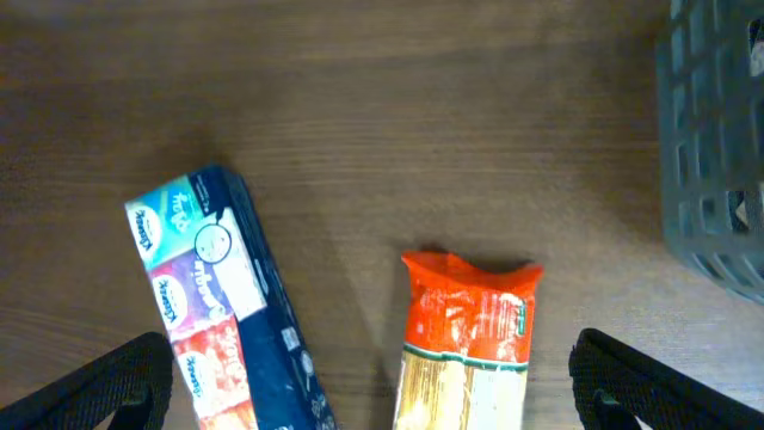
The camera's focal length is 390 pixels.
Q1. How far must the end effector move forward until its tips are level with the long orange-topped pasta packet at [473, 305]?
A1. 0.130 meters

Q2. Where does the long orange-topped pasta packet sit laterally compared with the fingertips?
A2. right: 0.059 meters

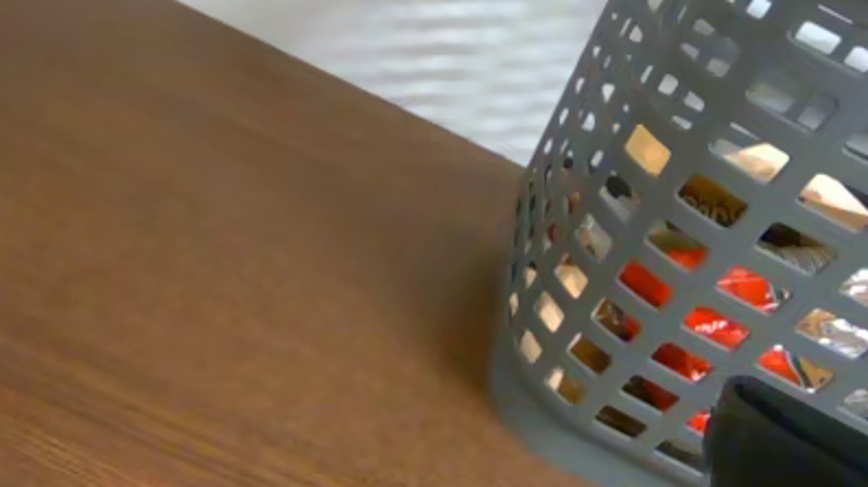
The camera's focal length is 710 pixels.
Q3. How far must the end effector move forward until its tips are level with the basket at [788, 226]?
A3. 0.147 meters

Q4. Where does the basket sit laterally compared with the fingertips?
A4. right: 0.152 meters

